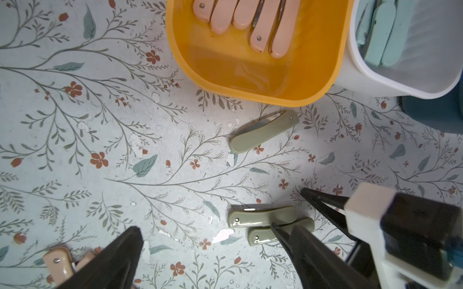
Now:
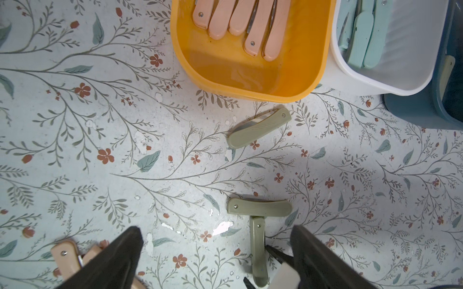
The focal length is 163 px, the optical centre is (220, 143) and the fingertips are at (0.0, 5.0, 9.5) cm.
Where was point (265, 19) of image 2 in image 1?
[274, 11]
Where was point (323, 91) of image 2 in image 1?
[334, 91]
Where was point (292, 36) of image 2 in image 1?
[303, 31]
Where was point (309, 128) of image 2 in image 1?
[318, 131]
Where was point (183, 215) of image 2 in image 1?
[182, 222]
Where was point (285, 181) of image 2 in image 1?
[290, 187]
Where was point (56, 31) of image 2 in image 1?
[43, 24]
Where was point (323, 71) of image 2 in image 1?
[338, 71]
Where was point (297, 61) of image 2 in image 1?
[308, 59]
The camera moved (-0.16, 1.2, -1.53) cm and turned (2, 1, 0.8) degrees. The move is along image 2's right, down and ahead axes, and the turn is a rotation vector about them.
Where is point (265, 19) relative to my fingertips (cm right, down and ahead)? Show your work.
In image 1: (274, 11)
Lens distortion: small
Without the rotation = (274, 11) rotated by (-2, -1, -0.8) degrees = (268, 20)
Parallax in x = 268 - 265 = 3 px, too small to triangulate
Depth by eye ≈ 21.4 cm
Right of the camera ≈ 6.0 cm
Down from the camera ≈ -15.4 cm
From the fingertips = (right, down, depth) - fingertips = (6.0, -15.4, 21.4) - (0.0, 5.0, 9.5) = (6.0, -20.4, 11.9) cm
Between the fingers? no
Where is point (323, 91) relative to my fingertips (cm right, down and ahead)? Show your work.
In image 1: (334, 91)
Lens distortion: small
Without the rotation = (334, 91) rotated by (-2, -1, -0.8) degrees = (328, 96)
Parallax in x = 328 - 323 = 5 px, too small to triangulate
Depth by eye ≈ 24.6 cm
Right of the camera ≈ 15.6 cm
Down from the camera ≈ -7.4 cm
From the fingertips = (right, down, depth) - fingertips = (15.6, -7.4, 24.6) - (0.0, 5.0, 9.5) = (15.6, -12.4, 15.1) cm
Between the fingers? no
